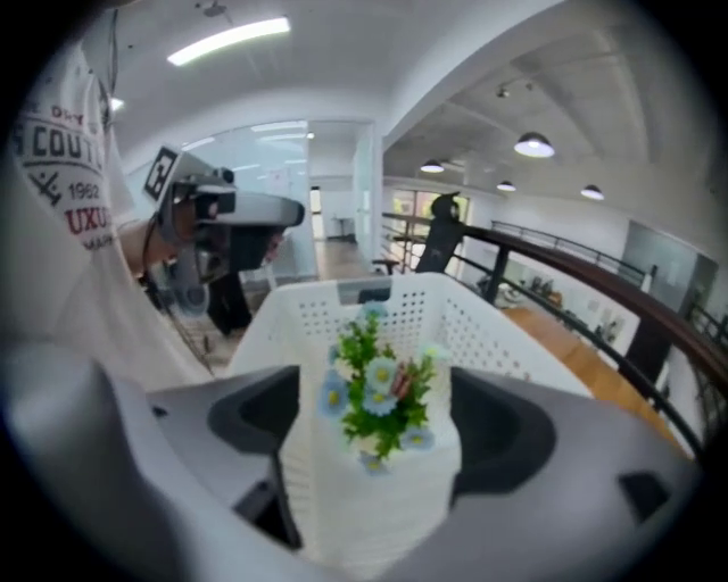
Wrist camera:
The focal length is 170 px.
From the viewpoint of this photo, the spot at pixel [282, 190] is 207.8 cm away.
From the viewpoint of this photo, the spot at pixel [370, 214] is 248.5 cm away.
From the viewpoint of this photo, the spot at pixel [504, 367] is 14.0 cm away.
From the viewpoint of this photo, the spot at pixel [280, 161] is 190.8 cm away.
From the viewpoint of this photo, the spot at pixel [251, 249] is 16.4 cm away.
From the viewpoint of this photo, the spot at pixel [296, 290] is 21.9 cm away.
